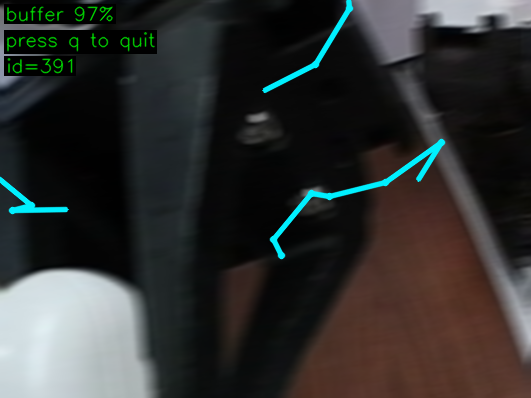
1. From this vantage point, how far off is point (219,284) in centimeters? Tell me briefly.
It's 9.0 centimeters away.
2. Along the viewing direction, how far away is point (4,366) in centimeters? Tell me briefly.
7.2 centimeters or so.
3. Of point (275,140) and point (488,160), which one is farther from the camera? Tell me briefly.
Point (488,160) is further.
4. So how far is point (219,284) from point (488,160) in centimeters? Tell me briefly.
It's about 41.0 centimeters.
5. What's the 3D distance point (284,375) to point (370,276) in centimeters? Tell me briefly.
Looks like 37.8 centimeters.
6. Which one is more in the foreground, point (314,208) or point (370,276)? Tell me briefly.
That would be point (314,208).
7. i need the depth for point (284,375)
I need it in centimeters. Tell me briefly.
About 10.4 centimeters from the camera.
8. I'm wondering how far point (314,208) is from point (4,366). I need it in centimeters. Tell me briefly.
Just about 6.9 centimeters.
